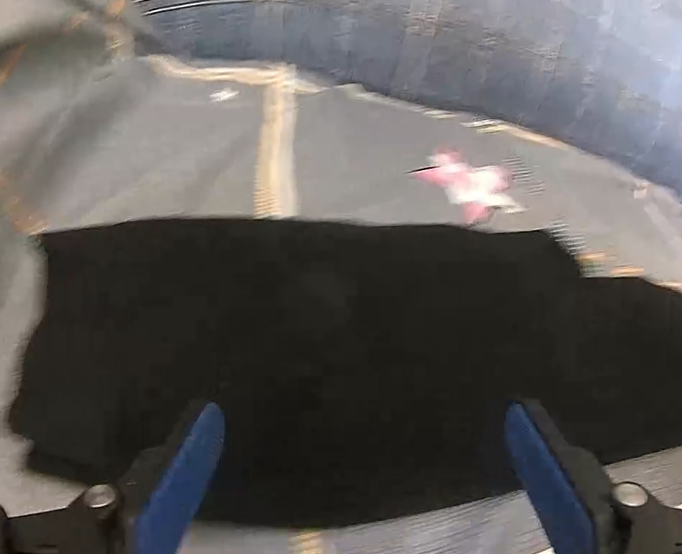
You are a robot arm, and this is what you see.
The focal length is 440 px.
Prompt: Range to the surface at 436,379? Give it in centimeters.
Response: Close to 19.3cm.

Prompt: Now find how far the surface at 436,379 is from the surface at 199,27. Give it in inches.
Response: About 14.6in, straight-line.

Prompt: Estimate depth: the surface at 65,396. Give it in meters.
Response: The surface at 65,396 sits about 0.149m away.

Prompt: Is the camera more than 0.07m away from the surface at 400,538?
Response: yep

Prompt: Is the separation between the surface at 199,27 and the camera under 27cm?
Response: nope

